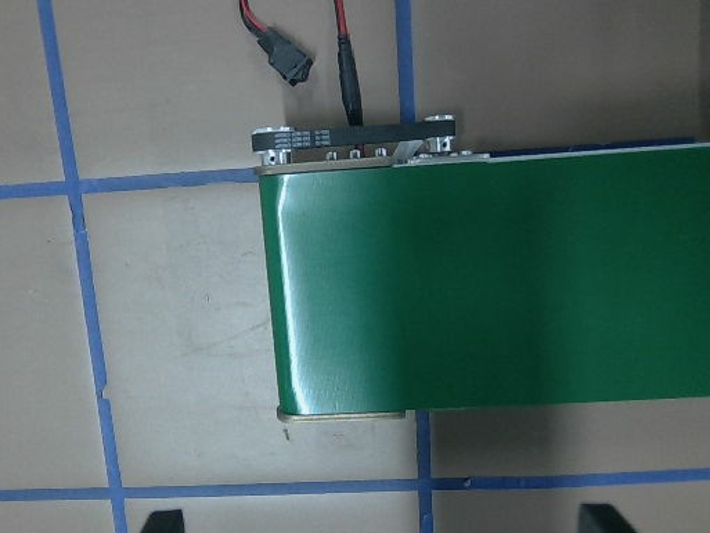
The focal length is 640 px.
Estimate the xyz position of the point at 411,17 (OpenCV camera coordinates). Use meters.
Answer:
(0.037, -0.163, 0.429)

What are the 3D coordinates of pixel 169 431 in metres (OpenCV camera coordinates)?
(-0.142, 0.127, 0.483)

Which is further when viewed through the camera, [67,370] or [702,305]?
[67,370]

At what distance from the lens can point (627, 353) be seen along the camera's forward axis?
38.9 cm

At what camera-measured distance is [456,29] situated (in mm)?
429

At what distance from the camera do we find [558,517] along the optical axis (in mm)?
487

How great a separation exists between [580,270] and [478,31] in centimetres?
17.1

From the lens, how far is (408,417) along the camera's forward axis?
0.476 m

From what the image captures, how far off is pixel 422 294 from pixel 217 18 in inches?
9.02

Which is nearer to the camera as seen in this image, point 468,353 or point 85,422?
point 468,353

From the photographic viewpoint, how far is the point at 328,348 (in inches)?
15.46

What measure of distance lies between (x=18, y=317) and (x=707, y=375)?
47.1 cm

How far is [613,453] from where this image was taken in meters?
0.477

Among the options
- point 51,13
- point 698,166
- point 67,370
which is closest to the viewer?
point 698,166

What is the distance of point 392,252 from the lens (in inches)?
15.07

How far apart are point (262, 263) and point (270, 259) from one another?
73mm

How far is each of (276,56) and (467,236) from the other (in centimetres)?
17.2

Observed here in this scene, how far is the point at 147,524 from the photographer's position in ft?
0.441

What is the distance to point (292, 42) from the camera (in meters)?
0.432

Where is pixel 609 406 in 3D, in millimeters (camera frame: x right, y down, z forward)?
(185, 102, 471)

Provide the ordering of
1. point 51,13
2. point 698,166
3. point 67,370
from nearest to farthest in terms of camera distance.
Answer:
1. point 698,166
2. point 51,13
3. point 67,370

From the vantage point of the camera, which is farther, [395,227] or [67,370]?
[67,370]

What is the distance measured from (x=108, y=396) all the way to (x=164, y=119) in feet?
0.695
